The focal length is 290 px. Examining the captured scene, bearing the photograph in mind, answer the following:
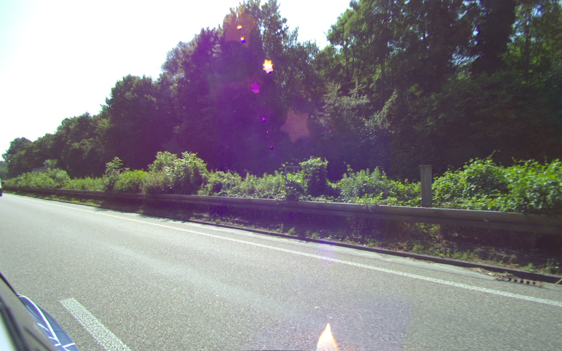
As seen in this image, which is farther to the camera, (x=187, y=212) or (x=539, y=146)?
(x=539, y=146)

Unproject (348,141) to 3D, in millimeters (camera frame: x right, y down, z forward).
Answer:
(6996, -3175, 28552)

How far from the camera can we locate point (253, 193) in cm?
953

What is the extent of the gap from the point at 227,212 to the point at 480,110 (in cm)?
1656

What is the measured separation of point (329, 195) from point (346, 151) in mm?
17804

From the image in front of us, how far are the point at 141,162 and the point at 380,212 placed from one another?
53301mm

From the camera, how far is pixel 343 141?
27919 millimetres

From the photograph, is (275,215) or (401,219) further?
(275,215)

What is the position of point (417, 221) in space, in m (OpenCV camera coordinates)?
(2.86, 0.93, 5.91)

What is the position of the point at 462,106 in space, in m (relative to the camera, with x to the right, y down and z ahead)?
(11.50, -4.11, 18.11)

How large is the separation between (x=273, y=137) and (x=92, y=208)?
19452 mm

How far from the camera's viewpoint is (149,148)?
164 ft

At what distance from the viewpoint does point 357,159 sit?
24620 millimetres

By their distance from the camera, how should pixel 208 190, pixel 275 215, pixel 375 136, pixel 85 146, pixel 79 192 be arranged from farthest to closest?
pixel 85 146 → pixel 375 136 → pixel 79 192 → pixel 208 190 → pixel 275 215

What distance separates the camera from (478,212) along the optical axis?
16.7 feet

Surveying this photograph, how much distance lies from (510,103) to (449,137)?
384cm

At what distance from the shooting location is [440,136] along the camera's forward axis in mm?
20932

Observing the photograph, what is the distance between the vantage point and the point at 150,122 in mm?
56640

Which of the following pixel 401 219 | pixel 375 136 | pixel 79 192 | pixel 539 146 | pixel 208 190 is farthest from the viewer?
pixel 375 136

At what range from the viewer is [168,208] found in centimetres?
1297

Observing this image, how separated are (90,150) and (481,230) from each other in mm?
73777

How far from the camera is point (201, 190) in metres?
11.5

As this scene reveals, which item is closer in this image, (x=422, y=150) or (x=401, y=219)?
(x=401, y=219)
